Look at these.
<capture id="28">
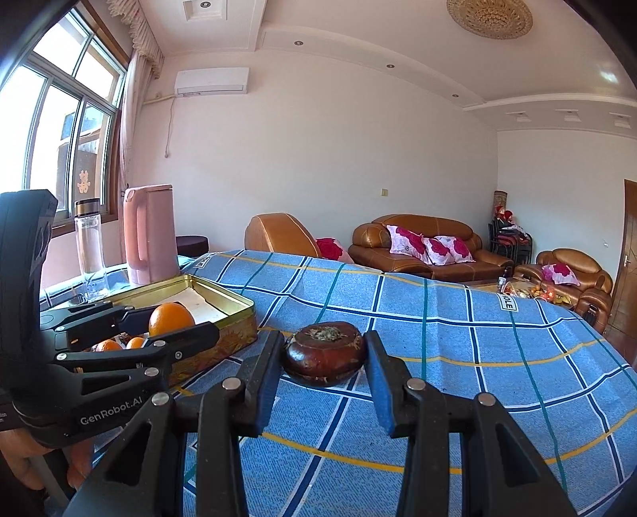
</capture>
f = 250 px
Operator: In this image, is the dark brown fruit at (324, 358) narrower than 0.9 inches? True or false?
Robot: false
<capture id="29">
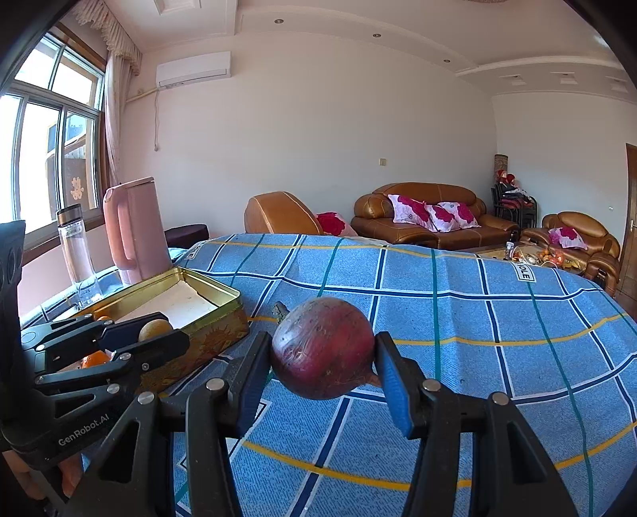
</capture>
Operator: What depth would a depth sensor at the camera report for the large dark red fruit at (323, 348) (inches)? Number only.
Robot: 3.7
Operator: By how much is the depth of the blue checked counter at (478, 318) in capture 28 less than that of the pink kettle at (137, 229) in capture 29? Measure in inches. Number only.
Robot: 2.8
